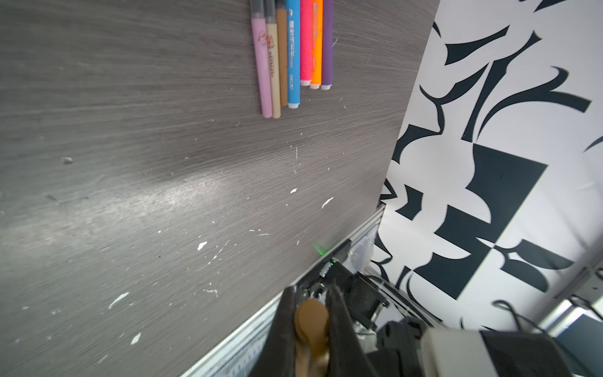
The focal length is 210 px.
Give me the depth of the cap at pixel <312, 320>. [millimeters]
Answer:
approx. 75 mm
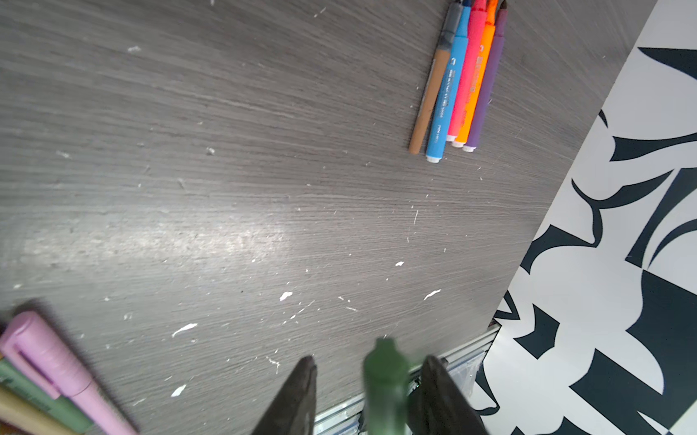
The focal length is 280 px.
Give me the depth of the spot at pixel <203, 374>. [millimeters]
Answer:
approx. 237 mm
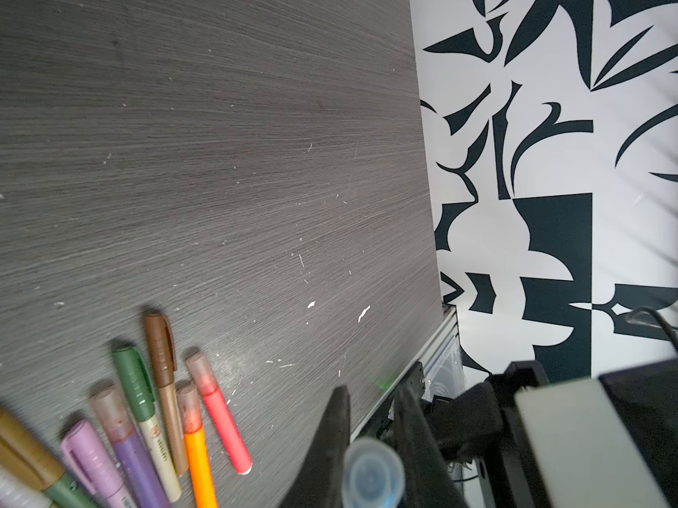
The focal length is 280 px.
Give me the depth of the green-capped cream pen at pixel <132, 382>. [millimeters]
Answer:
approx. 239 mm
